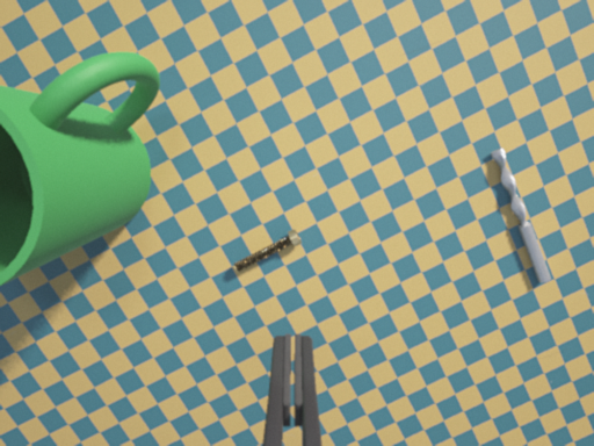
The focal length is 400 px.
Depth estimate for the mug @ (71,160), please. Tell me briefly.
Roughly 139 mm from the viewpoint.

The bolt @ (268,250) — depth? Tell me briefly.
It's about 222 mm away.

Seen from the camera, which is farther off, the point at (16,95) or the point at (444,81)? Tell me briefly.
That would be the point at (444,81).

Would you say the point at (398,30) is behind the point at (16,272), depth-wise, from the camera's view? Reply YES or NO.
YES

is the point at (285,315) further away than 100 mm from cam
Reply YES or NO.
YES

